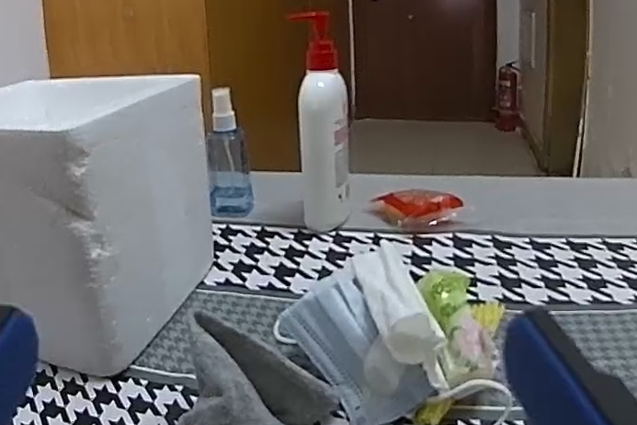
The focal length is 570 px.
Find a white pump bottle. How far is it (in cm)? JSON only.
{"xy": [324, 140], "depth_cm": 50.2}
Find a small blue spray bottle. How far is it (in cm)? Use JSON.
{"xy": [230, 167], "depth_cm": 57.4}
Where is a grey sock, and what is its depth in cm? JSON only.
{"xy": [246, 407], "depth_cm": 24.4}
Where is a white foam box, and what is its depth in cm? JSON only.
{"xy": [58, 213], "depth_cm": 29.4}
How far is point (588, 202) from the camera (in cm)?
53.3
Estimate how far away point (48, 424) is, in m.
0.281
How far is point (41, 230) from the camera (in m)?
0.301
